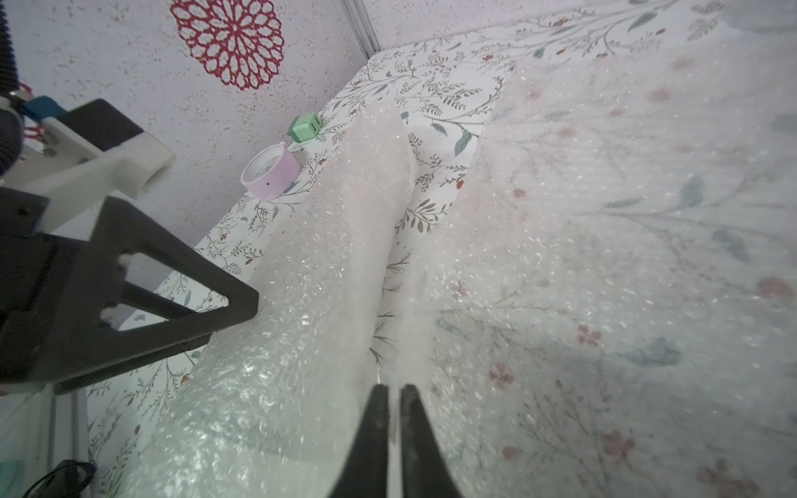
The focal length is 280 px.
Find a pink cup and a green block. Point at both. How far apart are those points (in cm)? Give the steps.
Pink cup: at (270, 173), depth ≈ 40.0 cm
Green block: at (305, 127), depth ≈ 47.2 cm
Offset in the image plane ≈ 9.5 cm
Depth offset = 47.2 - 40.0 = 7.2 cm
Straight-line distance = sqrt(offset in the image plane^2 + depth offset^2) = sqrt(9.5^2 + 7.2^2) = 11.9 cm
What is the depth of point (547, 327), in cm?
17.5
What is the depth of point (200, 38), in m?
0.44
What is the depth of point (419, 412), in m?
0.08
